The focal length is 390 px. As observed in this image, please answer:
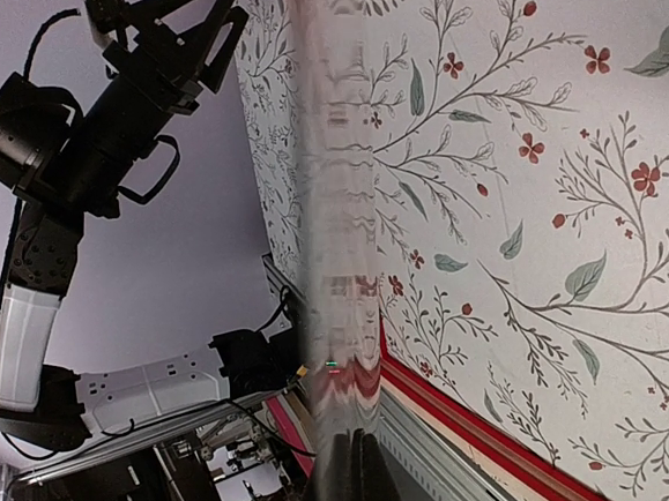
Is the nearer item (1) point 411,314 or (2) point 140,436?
(1) point 411,314

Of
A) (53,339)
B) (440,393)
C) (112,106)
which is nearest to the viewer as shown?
(112,106)

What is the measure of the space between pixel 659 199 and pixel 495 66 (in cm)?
9.7

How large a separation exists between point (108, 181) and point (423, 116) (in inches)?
9.11

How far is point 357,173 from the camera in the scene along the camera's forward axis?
309mm

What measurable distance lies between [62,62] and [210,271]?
0.430m

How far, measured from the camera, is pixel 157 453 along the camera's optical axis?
2.885 ft

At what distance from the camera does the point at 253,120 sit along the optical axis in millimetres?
514

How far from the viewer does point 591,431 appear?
0.171m

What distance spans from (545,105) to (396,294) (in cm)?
20.7

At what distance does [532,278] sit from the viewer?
0.615 feet

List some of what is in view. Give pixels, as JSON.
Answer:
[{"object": "clear pane", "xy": [334, 204]}]

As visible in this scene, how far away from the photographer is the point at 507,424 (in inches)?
9.36

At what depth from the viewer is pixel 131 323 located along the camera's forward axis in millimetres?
630

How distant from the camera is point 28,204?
242 millimetres

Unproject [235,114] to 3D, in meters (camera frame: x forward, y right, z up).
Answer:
(0.588, -0.159, 0.215)

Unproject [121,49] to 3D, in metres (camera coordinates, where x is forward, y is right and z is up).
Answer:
(0.208, -0.139, 0.131)

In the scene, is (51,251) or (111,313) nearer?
(51,251)
